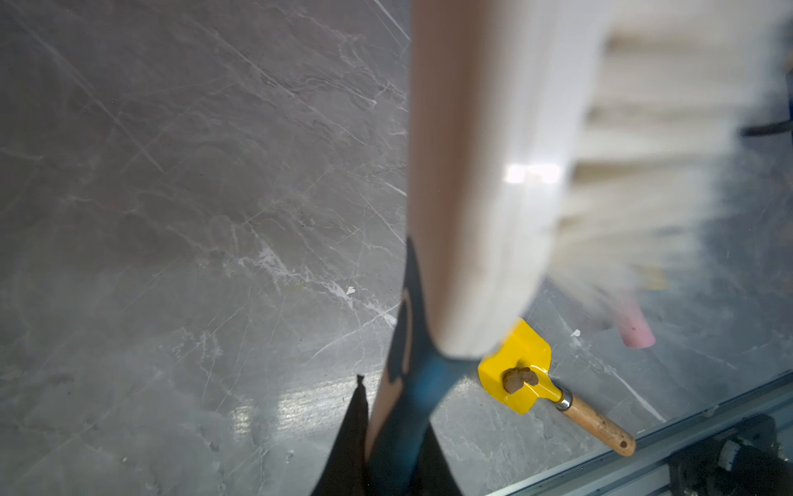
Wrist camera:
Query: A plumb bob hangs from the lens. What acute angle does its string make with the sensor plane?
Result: about 72°
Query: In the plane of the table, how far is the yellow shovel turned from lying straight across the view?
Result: about 38°
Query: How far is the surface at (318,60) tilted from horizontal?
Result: about 0°
